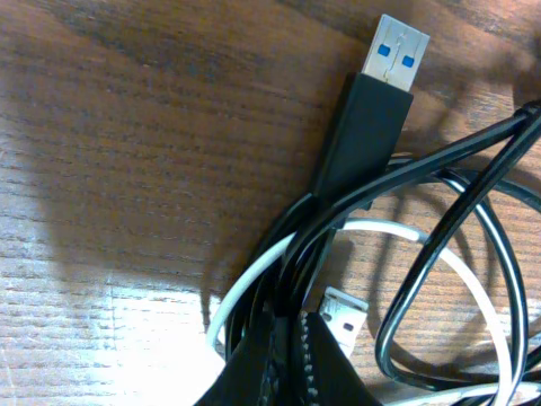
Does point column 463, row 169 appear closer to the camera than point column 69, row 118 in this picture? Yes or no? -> No
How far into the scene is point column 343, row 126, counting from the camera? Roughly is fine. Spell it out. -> Eight centimetres
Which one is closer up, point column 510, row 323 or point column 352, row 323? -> Point column 352, row 323
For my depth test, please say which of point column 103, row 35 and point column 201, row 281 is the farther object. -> Point column 201, row 281
